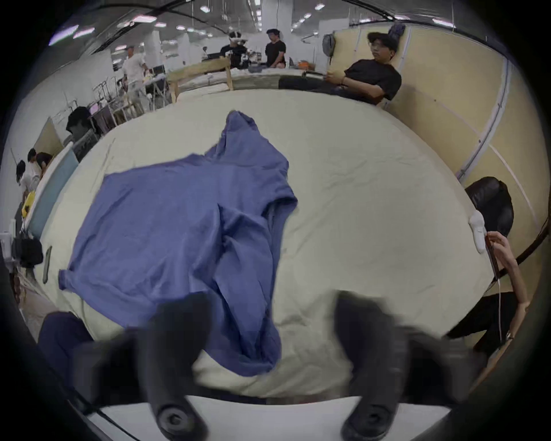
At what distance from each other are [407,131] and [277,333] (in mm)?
988

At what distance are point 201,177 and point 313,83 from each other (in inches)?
48.55

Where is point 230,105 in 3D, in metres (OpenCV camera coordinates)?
(-0.191, -0.491, 0.566)

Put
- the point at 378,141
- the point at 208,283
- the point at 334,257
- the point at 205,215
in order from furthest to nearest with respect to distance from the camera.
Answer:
the point at 378,141 → the point at 205,215 → the point at 334,257 → the point at 208,283

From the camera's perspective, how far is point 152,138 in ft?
1.44

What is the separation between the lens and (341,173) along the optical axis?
31.9 centimetres

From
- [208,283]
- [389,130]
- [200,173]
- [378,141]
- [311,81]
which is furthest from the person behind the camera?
[311,81]

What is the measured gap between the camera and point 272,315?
0.18m

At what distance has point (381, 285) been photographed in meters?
0.19

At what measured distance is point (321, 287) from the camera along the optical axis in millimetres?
197

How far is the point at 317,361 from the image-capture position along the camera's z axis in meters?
0.14

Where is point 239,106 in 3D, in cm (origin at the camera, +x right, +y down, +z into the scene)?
(-15.0, -47.6, 55.8)

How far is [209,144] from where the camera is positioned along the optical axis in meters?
0.38

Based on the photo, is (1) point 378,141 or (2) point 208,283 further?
(1) point 378,141

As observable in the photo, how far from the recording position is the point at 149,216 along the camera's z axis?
25.4cm

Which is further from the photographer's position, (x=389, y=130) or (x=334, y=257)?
(x=389, y=130)

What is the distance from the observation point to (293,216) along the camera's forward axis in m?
0.26

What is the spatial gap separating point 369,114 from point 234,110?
2.090ft

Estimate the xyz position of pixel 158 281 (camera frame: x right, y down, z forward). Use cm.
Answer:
(-17.1, 8.9, 18.8)

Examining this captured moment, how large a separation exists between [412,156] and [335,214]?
0.47 meters

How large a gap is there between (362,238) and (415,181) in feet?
0.99

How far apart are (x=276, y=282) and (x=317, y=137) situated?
38.9 centimetres

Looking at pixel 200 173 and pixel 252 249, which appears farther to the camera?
pixel 200 173
